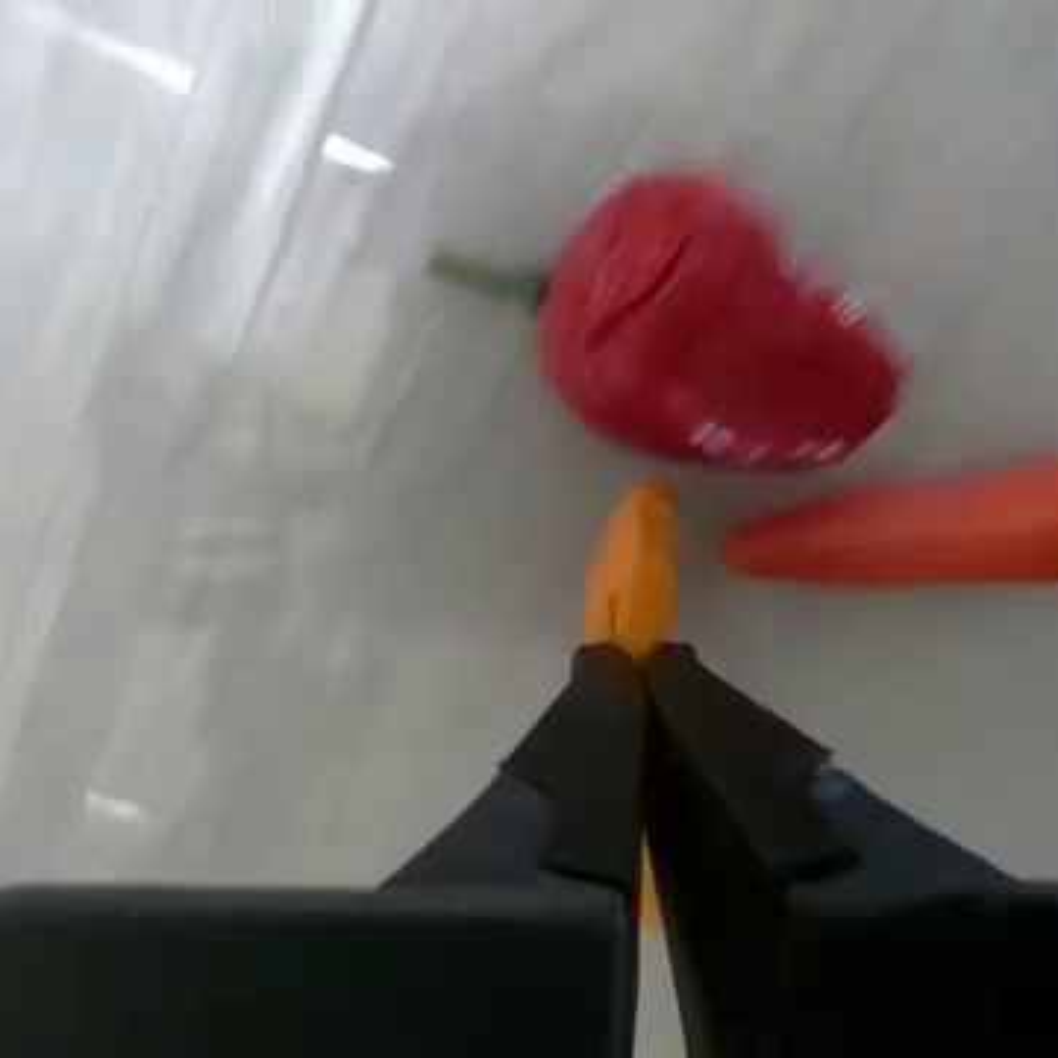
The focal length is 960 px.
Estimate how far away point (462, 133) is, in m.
0.103
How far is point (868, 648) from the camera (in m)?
0.126
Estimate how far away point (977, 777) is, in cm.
13.3
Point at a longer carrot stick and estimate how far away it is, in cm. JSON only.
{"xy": [965, 515], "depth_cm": 11.0}
